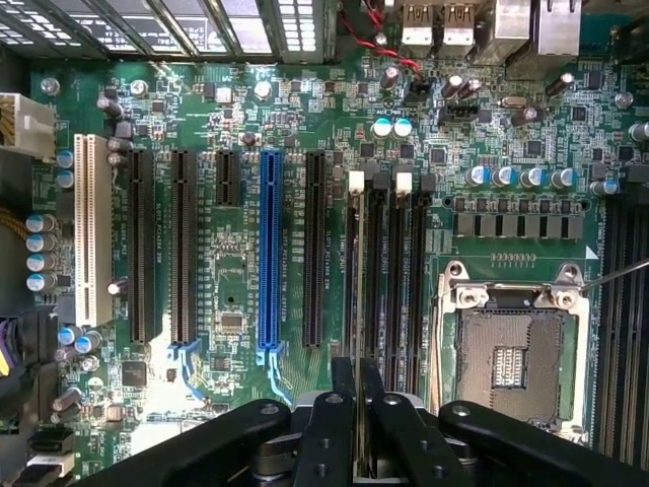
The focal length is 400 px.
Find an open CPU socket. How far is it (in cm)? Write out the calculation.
Location: (507, 350)
Edges: (431, 350), (586, 353)
Apparent span = √((586 - 431)² + (353 - 350)²) = 155 px
True span ≈ 7.6 cm
Distance = focal length × true span / apparent span = 400 × 7.6 / 155 = 19.6 cm
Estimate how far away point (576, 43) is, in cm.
15.7
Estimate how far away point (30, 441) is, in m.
0.19
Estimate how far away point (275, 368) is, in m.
0.18
